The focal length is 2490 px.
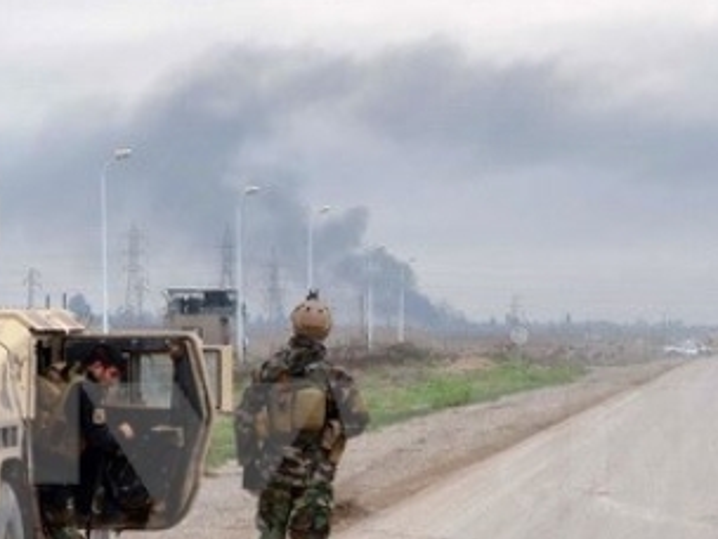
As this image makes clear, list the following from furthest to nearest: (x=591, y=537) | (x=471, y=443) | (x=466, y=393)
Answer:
(x=466, y=393) → (x=471, y=443) → (x=591, y=537)

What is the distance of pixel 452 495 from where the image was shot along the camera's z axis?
90.0ft

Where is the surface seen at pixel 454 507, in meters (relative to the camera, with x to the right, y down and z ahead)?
(0.98, 2.43, 25.51)

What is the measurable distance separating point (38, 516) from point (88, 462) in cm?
60

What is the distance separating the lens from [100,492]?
52.4ft

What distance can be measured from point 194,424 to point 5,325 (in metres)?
1.62

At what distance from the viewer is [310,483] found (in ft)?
48.1

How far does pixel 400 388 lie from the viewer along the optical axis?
2974 inches

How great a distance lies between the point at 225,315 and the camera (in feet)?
234

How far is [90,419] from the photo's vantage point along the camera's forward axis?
15.9m

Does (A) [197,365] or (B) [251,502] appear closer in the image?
(A) [197,365]

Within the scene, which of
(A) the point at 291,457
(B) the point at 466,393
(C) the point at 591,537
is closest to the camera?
(A) the point at 291,457

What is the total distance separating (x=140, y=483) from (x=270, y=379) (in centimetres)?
150

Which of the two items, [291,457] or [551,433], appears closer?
[291,457]

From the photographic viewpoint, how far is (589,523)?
2337 centimetres

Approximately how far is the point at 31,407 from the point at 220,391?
178 centimetres

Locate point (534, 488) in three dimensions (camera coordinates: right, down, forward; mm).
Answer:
(2008, 2497, 28527)

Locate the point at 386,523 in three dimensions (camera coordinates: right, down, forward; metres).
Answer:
(0.26, 2.39, 23.44)

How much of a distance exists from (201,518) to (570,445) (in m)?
15.4

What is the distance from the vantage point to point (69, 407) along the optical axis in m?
15.8

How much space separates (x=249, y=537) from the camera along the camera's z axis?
22.2 m

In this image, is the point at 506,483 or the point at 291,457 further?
the point at 506,483

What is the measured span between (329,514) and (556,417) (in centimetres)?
3836
